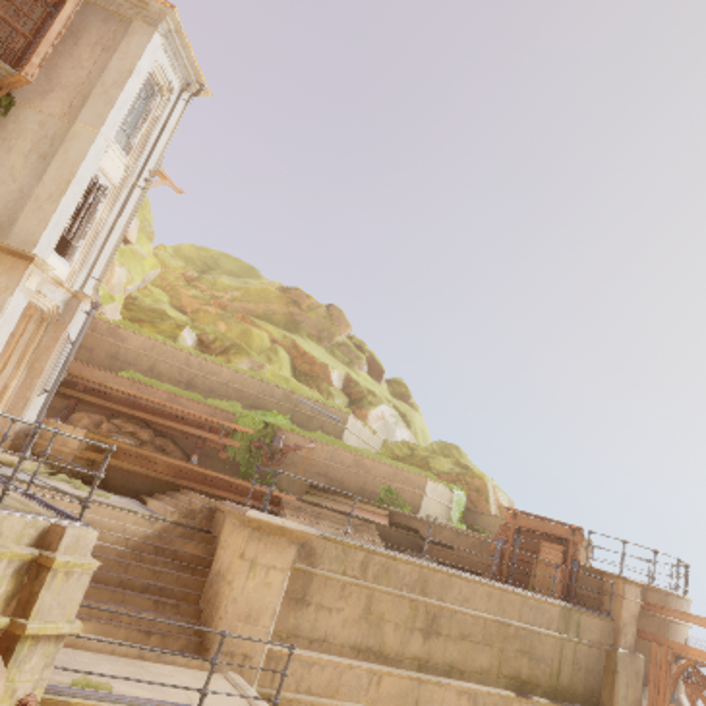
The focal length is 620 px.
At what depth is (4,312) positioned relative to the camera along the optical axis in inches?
601

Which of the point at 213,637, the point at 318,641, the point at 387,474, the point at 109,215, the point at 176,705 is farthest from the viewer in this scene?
the point at 387,474

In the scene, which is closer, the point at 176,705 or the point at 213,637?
the point at 176,705

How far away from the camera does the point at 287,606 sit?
1320cm

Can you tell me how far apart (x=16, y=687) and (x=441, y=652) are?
9715 millimetres

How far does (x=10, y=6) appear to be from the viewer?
1595 centimetres

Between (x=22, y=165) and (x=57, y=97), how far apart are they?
7.35 ft

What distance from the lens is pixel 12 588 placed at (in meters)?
7.58

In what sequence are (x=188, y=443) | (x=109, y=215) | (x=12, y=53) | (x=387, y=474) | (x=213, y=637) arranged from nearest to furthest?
(x=213, y=637) → (x=12, y=53) → (x=109, y=215) → (x=188, y=443) → (x=387, y=474)

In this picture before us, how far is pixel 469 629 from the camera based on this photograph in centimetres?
1538

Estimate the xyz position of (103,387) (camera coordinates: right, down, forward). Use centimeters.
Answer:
(-776, 90, 2008)

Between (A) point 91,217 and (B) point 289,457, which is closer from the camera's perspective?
(A) point 91,217

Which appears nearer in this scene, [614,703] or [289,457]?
[614,703]

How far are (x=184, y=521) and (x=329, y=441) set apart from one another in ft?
27.0

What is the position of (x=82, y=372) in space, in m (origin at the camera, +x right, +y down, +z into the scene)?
(-8.44, 0.42, 20.08)

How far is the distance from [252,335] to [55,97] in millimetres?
16159

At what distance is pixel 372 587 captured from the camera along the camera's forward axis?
1404cm

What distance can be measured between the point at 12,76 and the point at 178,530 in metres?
12.0

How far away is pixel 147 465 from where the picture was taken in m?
17.6

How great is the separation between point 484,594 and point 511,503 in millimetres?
14769

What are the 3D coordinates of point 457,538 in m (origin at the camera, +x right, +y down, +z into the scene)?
(3.24, 5.46, 19.96)

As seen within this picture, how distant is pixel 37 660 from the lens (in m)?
7.84

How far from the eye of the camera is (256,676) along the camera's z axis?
12.1 m
